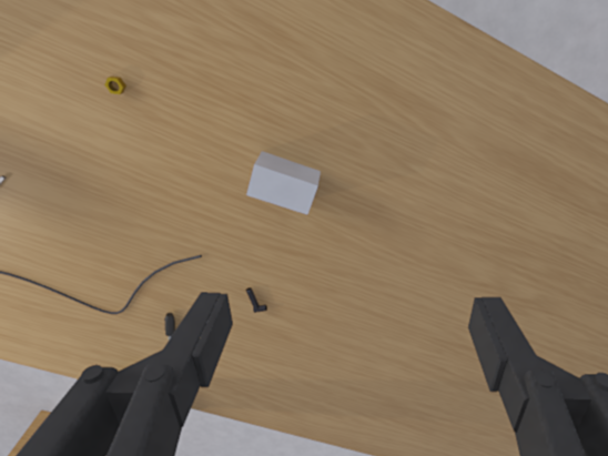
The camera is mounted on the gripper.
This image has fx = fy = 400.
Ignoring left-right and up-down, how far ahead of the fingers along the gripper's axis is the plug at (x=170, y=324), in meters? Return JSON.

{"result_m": 0.250}

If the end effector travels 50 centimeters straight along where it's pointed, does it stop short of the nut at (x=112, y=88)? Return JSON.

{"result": false}

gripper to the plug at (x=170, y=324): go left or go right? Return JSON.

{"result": "left"}

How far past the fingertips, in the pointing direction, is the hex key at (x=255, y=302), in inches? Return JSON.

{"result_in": 10.0}

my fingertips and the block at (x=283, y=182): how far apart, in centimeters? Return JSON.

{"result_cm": 23.6}

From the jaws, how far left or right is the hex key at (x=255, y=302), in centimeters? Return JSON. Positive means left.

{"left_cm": 11.4}

